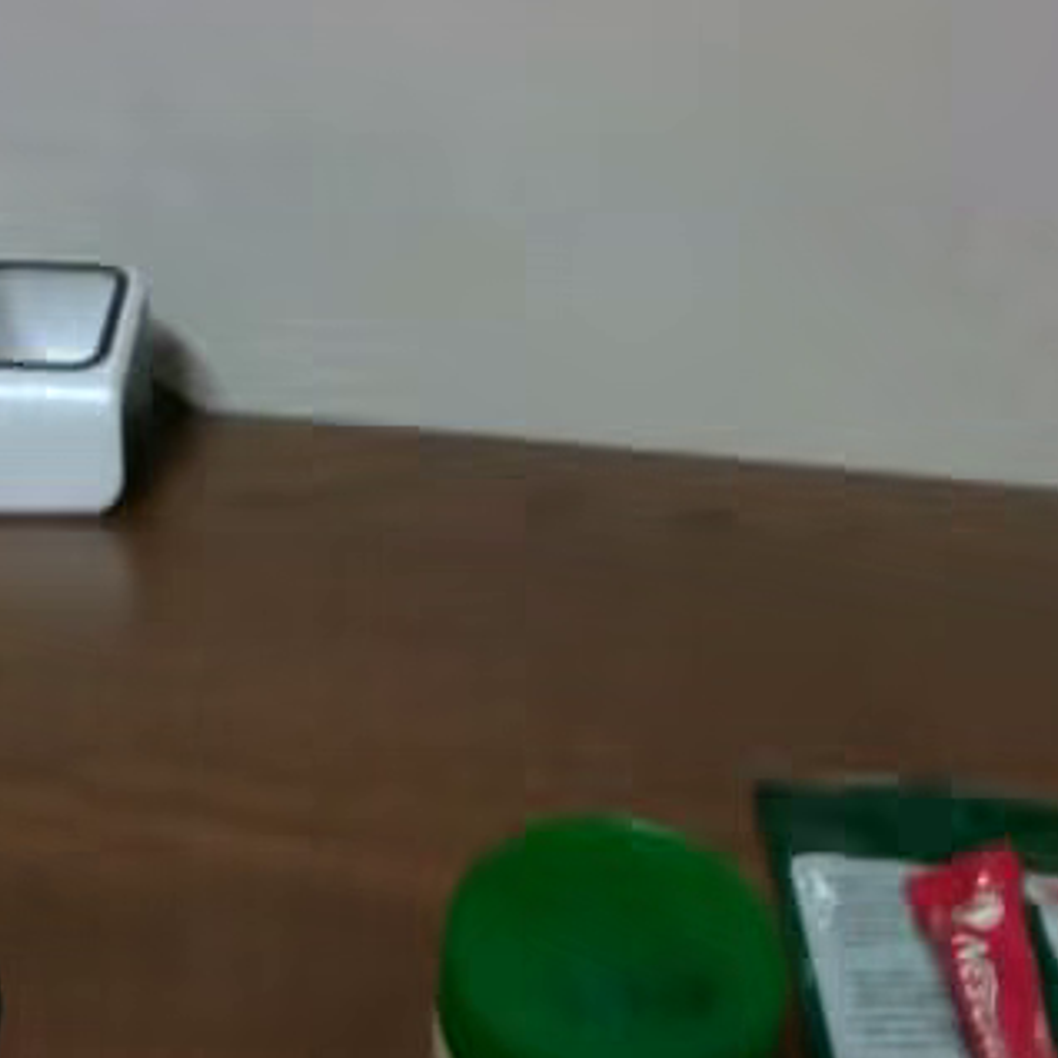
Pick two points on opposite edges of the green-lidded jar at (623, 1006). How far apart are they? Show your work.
Actual span ≈ 6.5 cm
Opposite edges: (434, 1006), (783, 1006)
Span in pixels = 783 − 434 = 349 px
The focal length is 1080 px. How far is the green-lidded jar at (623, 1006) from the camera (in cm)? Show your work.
Depth = focal length × actual span ÷ span in pixels = 1080 × 6.5 ÷ 349 = 20.1 cm
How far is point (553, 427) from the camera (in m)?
0.616
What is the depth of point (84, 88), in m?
0.539
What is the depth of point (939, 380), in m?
0.590
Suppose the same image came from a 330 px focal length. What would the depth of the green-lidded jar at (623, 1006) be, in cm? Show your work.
Depth = focal length × actual span ÷ span in pixels = 330 × 6.5 ÷ 349 = 6.1 cm
